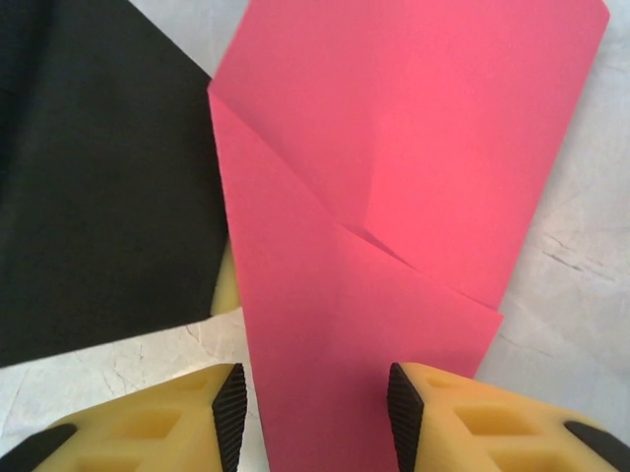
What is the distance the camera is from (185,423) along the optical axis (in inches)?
2.49

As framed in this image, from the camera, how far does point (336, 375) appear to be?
0.329ft

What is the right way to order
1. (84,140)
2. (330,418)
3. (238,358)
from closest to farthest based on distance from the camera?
(84,140) < (330,418) < (238,358)

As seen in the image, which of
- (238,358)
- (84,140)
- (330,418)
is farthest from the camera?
(238,358)

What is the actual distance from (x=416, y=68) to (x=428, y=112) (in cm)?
1.4

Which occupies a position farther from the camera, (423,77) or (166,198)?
(423,77)

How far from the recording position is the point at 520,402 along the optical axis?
0.221 feet

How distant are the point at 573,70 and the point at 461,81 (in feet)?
0.12

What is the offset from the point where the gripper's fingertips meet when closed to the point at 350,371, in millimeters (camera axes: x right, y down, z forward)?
(9, 0, 8)

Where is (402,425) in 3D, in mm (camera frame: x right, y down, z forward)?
(19, 39, 81)

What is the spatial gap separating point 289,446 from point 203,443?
0.133ft

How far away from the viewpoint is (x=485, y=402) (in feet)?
0.22

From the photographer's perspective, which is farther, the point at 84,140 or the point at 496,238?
the point at 496,238

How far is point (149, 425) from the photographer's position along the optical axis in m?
0.07

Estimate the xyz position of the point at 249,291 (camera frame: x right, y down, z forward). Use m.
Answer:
(-0.012, 0.011, 0.075)

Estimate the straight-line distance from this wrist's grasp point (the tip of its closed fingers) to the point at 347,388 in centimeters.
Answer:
1.2

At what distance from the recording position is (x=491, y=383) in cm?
10.2

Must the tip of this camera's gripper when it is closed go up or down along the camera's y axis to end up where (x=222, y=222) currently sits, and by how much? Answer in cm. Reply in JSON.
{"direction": "up", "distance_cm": 3.8}

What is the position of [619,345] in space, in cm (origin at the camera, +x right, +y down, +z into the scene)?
(7.9, 2.8, 9.8)

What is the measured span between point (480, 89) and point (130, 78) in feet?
0.33

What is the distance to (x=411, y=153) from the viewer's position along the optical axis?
114mm

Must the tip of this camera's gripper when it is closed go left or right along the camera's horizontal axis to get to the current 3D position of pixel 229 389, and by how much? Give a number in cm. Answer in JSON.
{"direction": "left", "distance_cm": 1.8}

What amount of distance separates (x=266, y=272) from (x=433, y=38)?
0.09 meters

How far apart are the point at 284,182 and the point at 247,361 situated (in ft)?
0.22

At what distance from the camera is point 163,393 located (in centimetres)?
7.3

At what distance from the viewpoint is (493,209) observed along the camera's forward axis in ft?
0.37

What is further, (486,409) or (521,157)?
(521,157)
